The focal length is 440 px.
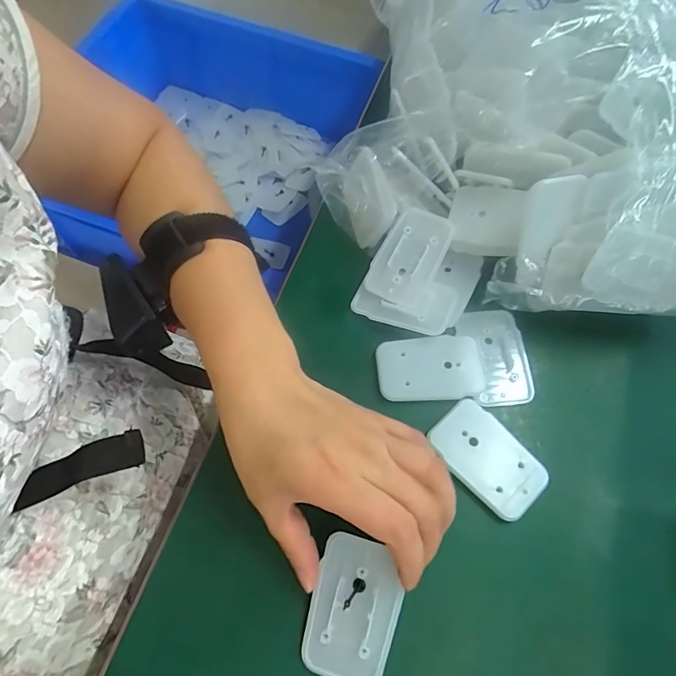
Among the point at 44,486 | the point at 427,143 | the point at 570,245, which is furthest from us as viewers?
the point at 427,143

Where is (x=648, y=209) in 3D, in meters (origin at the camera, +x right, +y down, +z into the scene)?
(0.180, -0.074, 0.253)

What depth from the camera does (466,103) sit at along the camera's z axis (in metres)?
0.28

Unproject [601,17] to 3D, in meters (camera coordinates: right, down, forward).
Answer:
(0.158, -0.192, 0.262)

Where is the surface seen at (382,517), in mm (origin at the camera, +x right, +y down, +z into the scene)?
(21, 83, 202)

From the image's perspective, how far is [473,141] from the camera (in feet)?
0.95

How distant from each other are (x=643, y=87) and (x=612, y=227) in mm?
89

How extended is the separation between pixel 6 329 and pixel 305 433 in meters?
0.14

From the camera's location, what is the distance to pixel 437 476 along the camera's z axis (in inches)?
8.86

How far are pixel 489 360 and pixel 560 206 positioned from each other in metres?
0.10

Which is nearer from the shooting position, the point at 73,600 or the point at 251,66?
the point at 73,600

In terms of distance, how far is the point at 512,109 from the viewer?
27.4 centimetres

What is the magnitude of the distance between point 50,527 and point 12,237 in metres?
0.17

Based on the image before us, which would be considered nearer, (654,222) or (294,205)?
(654,222)

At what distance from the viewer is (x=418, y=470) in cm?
22.4

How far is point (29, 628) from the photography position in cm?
24.6

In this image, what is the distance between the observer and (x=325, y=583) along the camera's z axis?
23.4 cm

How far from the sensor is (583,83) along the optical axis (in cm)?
26.6

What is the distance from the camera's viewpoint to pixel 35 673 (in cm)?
25.4

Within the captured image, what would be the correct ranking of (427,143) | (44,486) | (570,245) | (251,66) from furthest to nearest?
(251,66)
(427,143)
(570,245)
(44,486)

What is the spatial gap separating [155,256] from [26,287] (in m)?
0.09

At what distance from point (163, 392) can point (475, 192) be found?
0.955ft

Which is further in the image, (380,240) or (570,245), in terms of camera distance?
(380,240)
